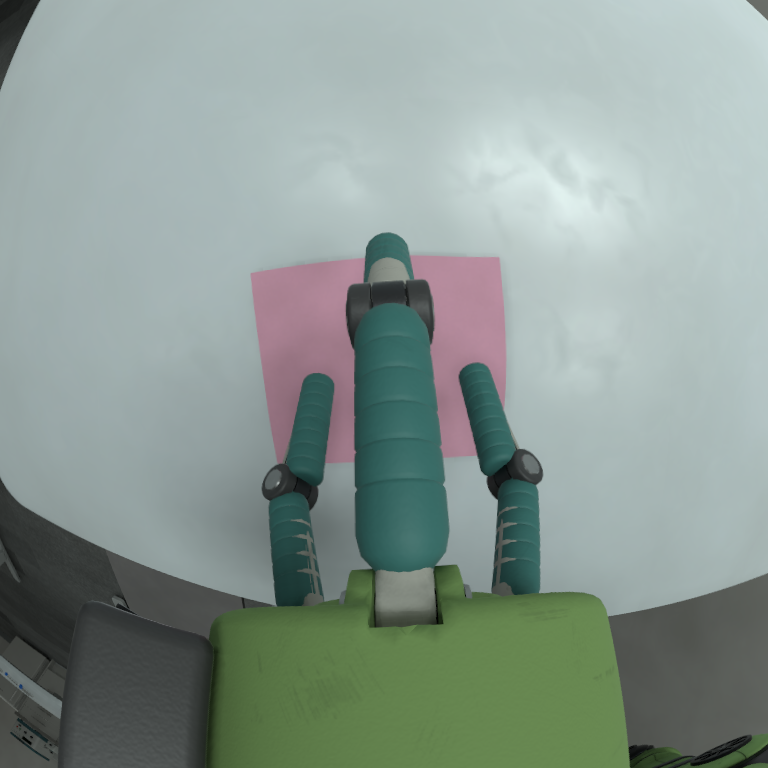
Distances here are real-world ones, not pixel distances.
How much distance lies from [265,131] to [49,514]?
0.399 metres

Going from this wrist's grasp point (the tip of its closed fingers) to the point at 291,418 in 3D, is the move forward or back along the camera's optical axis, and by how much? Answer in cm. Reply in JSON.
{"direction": "forward", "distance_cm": 7.3}

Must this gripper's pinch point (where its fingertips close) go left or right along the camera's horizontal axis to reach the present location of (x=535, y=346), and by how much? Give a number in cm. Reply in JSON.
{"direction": "right", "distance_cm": 8.2}

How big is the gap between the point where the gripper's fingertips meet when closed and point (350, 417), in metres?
0.082

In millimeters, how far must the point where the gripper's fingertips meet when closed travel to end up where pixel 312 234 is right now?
92

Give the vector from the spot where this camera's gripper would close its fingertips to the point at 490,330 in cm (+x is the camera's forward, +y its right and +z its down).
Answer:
(5.7, 5.3, -2.0)

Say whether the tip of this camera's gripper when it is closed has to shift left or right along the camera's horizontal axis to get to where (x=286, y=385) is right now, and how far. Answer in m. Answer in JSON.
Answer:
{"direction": "left", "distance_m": 0.059}

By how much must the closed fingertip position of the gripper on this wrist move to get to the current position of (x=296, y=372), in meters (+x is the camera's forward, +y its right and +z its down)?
(0.066, -0.052, 0.003)

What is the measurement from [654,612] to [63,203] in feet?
5.963

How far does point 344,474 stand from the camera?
218 millimetres

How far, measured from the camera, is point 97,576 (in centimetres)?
130.8

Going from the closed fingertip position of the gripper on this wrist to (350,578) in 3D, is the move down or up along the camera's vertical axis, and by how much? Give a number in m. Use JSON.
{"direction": "down", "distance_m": 0.036}

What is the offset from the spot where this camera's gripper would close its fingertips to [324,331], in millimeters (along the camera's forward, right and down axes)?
(59, -36, -19)

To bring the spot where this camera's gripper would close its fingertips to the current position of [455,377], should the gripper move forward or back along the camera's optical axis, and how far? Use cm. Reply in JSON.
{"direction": "forward", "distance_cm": 6.6}

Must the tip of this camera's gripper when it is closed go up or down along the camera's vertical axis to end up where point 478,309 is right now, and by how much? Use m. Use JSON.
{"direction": "up", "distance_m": 0.030}

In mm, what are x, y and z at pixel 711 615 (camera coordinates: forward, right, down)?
(679, 1087, 768)

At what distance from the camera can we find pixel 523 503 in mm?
102

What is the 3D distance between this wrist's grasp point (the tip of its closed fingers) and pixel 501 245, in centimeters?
9.8

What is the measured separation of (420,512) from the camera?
4.6 cm

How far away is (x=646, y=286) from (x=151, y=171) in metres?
0.312
